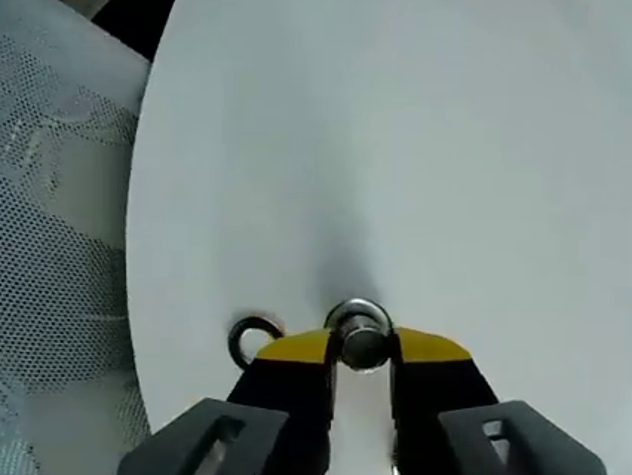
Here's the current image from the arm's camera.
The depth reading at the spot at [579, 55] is twenty centimetres.
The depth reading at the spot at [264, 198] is twenty centimetres.
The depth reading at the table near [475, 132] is nineteen centimetres.
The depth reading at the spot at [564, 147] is eighteen centimetres.
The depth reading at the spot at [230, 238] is nineteen centimetres.
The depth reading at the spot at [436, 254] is eighteen centimetres.
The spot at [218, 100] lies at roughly twenty-one centimetres from the camera.
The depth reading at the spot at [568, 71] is twenty centimetres.
